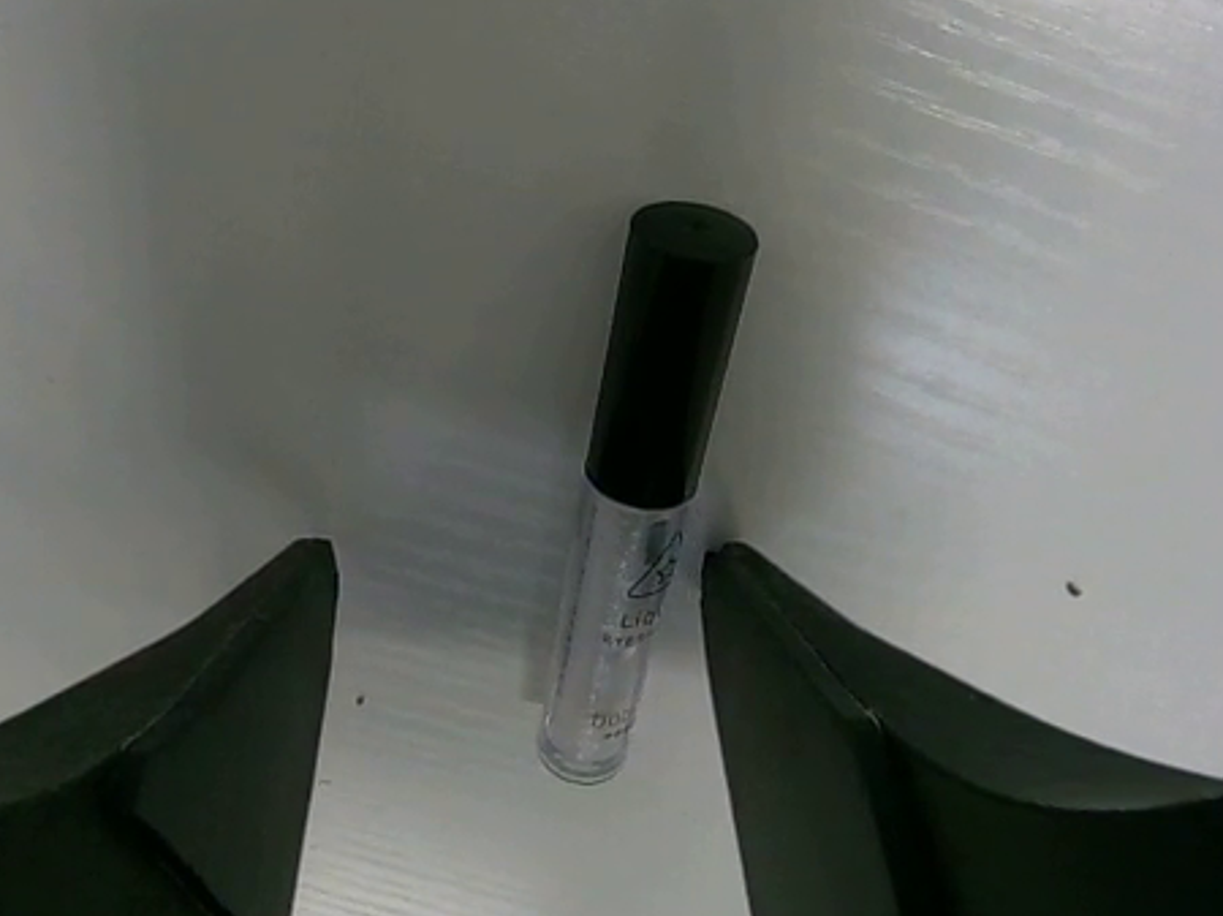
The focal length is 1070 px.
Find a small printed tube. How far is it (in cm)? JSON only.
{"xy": [688, 251], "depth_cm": 11.0}
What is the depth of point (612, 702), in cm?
15.2
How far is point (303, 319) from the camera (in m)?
0.131
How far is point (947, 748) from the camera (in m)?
0.075
